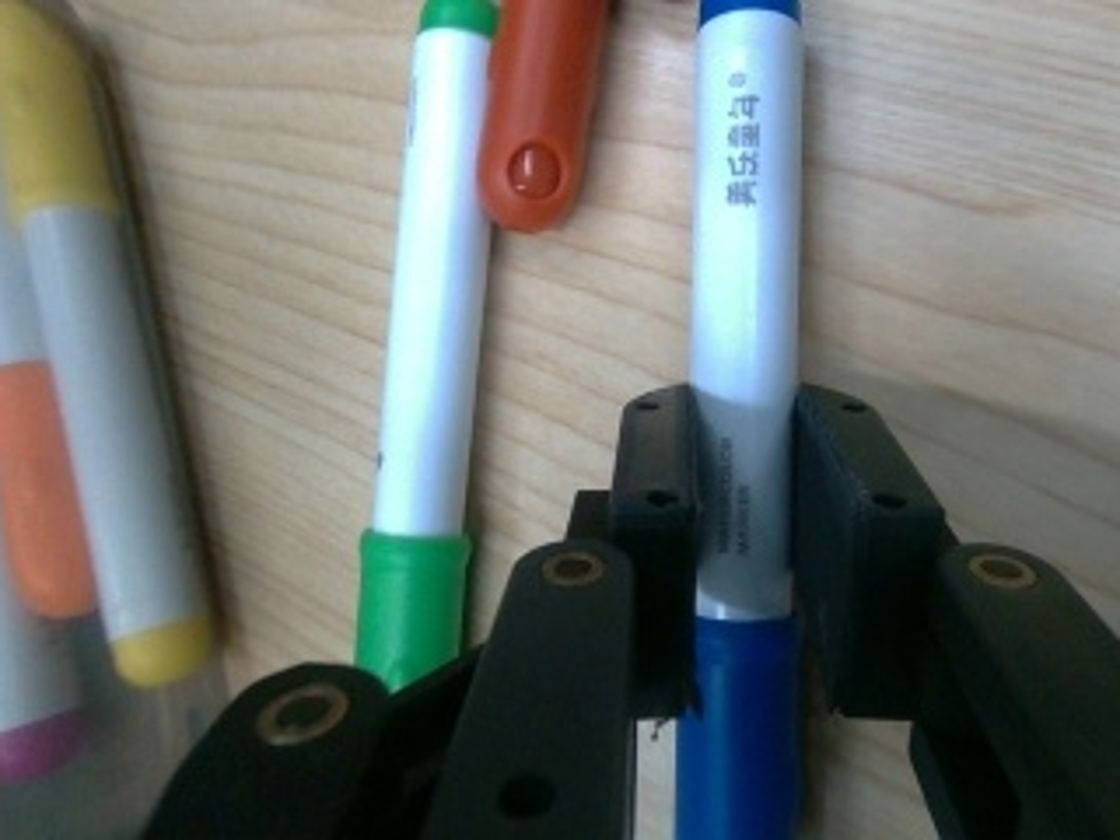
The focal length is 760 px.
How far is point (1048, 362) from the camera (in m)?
0.105
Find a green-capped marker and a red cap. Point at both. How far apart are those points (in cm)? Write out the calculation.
Green-capped marker: at (432, 316), depth: about 12.0 cm
Red cap: at (540, 106), depth: about 11.4 cm
Offset in the image plane: about 3.6 cm
Depth offset = 12.0 - 11.4 = 0.6 cm
Straight-line distance = sqrt(offset in the image plane^2 + depth offset^2) = sqrt(3.6^2 + 0.6^2) = 3.6 cm
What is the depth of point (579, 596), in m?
0.067
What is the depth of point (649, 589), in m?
0.076
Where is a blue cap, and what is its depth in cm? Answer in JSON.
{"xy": [740, 726], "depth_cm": 8.8}
